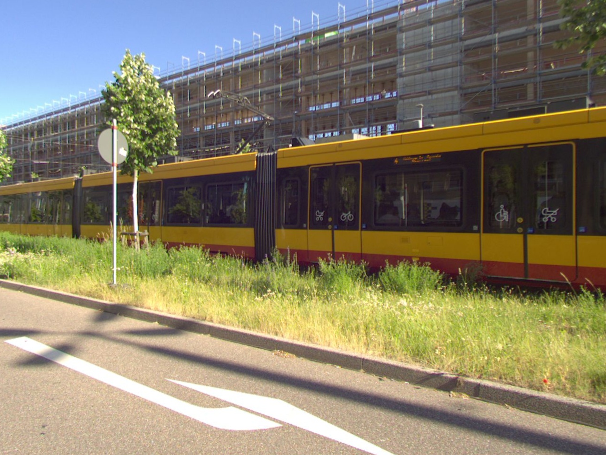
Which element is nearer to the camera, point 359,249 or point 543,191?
point 543,191

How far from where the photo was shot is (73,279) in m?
8.53

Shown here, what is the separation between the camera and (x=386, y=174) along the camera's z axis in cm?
1074

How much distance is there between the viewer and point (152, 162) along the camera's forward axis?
39.7 feet

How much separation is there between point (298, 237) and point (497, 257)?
15.2 ft

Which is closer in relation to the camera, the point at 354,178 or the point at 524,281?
the point at 524,281

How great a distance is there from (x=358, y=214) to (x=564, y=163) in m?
4.24

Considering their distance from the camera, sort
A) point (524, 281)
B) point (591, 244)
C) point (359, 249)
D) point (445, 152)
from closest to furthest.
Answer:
point (591, 244) < point (524, 281) < point (445, 152) < point (359, 249)

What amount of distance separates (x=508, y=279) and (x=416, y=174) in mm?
2676

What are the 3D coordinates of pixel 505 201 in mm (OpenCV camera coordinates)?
(4003, -510, 9974)

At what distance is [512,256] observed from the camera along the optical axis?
920cm

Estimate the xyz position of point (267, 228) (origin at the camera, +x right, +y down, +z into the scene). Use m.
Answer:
(-0.98, 0.02, 12.77)

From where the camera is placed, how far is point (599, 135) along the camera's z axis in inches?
332

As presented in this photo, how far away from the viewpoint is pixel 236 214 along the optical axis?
44.5 feet

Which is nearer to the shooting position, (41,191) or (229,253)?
(229,253)

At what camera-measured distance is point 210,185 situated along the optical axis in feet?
46.7

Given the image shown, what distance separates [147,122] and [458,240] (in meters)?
7.51

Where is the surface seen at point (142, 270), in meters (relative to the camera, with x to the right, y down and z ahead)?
(-2.78, 0.73, 7.92)

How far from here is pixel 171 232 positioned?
15.4 m

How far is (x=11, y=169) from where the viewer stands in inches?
691

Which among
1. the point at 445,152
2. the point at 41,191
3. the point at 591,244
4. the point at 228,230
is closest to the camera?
the point at 591,244

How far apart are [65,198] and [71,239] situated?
193cm

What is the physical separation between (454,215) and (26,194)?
70.9ft
